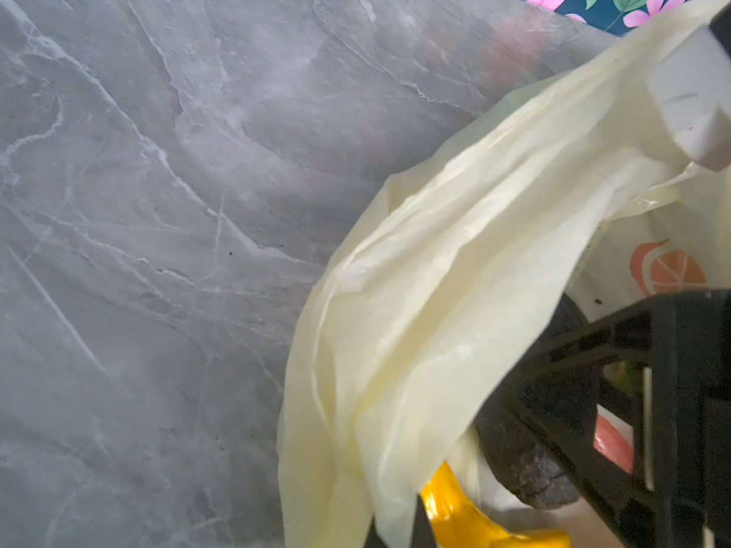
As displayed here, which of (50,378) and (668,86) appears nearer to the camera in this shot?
(668,86)

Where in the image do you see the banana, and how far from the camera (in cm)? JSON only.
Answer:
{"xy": [478, 534], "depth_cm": 15.6}

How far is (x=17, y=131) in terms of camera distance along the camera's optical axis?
0.667 ft

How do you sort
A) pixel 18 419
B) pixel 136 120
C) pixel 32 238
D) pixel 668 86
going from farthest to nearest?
pixel 136 120 → pixel 32 238 → pixel 18 419 → pixel 668 86

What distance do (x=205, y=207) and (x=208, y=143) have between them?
0.122ft

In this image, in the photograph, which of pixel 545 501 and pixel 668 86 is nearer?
pixel 668 86

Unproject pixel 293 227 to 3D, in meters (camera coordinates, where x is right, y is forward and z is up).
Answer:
(-0.036, 0.213, 0.022)

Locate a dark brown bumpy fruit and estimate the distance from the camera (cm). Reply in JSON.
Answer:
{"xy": [529, 465], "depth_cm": 16.4}

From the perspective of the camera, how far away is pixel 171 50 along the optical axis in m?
0.243

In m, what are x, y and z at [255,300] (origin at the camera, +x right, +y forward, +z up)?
(-0.050, 0.193, -0.012)

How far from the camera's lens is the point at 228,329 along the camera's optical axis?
18.5 cm

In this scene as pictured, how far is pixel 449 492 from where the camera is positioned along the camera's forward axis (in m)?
0.156

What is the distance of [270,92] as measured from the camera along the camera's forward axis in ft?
0.809

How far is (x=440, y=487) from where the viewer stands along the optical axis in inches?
6.13

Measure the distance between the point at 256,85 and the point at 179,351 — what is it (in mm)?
150

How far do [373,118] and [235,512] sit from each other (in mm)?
210

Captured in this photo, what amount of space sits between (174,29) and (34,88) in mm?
78

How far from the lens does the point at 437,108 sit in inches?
10.82

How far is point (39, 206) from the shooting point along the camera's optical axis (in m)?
0.191
